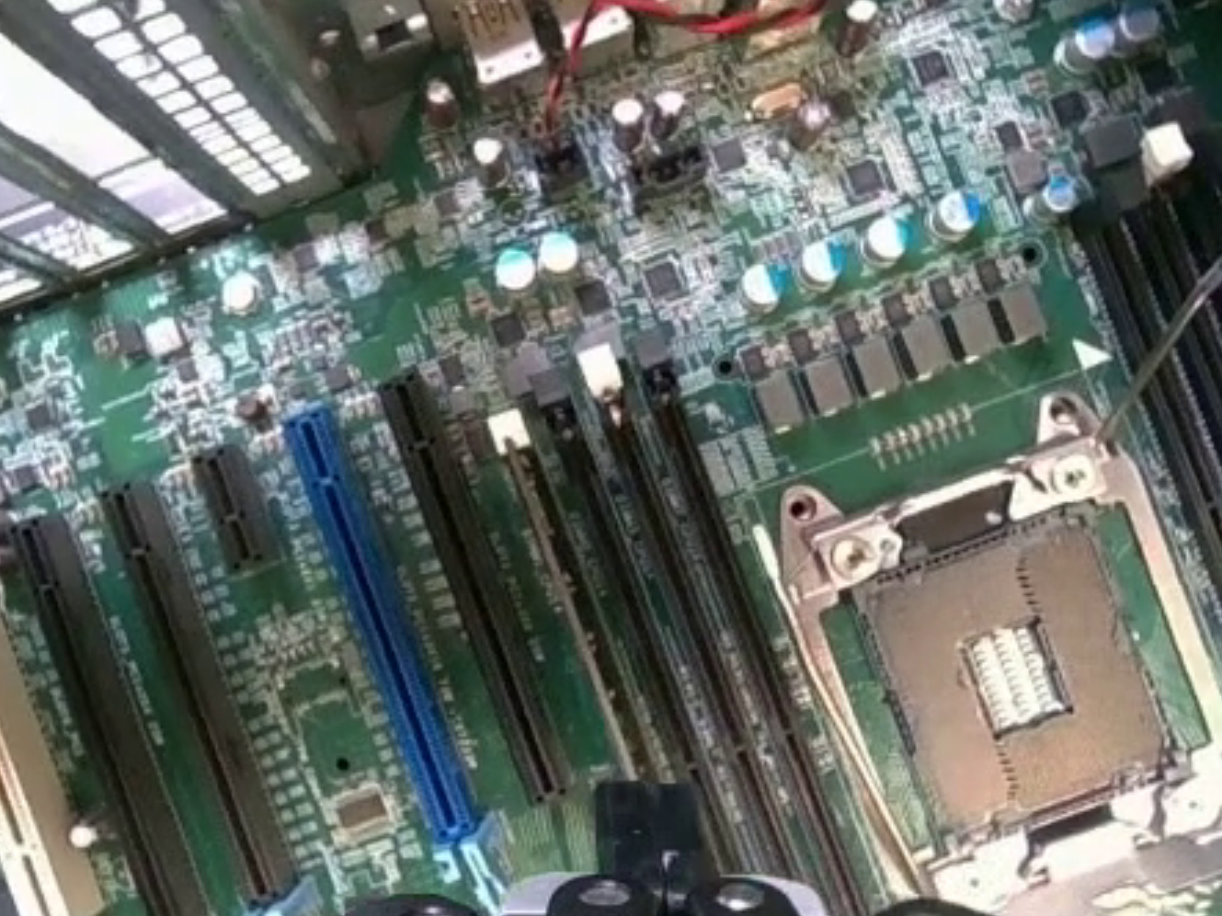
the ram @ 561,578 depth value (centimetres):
22.0
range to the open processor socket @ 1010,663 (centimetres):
22.0
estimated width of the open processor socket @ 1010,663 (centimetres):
7.8
